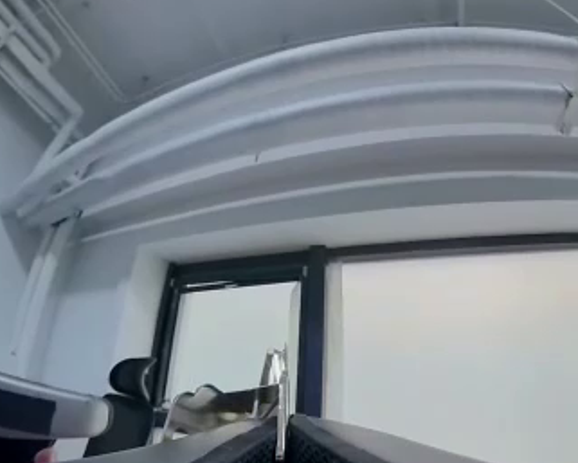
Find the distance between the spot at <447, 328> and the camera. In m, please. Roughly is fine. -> Approximately 1.01 m.
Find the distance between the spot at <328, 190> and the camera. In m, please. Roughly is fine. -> Approximately 1.16 m.
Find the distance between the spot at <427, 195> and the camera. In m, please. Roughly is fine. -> Approximately 1.00 m.
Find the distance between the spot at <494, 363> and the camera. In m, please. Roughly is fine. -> Approximately 0.87 m.
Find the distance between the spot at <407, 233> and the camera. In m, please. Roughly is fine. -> Approximately 1.16 m.
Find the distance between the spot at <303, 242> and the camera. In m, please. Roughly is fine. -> Approximately 1.30 m.
